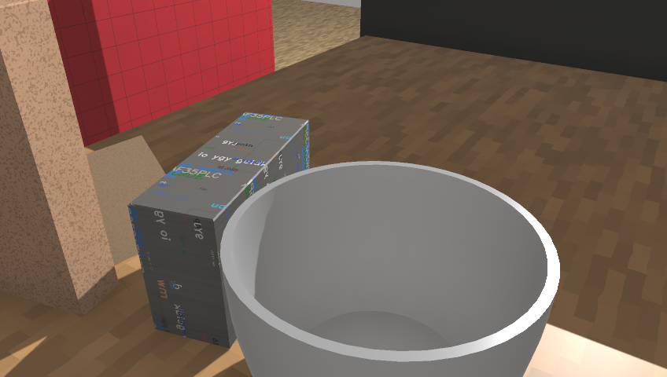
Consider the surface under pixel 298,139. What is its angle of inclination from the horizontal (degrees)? about 89 degrees
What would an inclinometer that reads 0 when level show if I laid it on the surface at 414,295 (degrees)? about 66 degrees
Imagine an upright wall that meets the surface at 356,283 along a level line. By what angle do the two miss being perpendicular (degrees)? about 69 degrees
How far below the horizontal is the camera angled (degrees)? about 30 degrees
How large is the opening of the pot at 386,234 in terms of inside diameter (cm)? about 14.0 cm
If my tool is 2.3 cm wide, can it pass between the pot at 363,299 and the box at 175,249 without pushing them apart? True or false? false
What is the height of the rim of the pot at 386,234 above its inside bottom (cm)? about 9.3 cm
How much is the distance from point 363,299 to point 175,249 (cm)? about 12.1 cm
